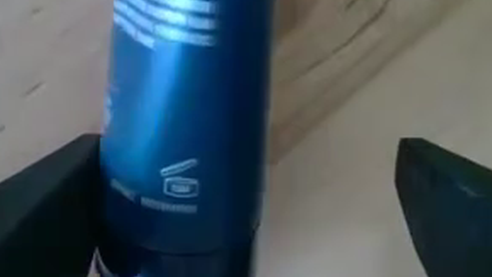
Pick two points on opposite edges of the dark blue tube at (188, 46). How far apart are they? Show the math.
Real span: about 2.6 cm
Opposite edges: (111, 43), (268, 51)
Apparent span = sqrt((268 - 111)^2 + (51 - 43)^2) = 157 px
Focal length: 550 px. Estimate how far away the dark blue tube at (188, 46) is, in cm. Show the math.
Distance from the camera = focal length * real span / apparent span = 550 * 2.6 / 157 = 9.1 cm
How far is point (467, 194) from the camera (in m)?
0.078
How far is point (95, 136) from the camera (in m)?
0.102
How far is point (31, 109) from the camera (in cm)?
10.1
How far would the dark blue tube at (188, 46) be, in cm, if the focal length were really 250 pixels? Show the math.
Distance from the camera = focal length * real span / apparent span = 250 * 2.6 / 157 = 4.1 cm
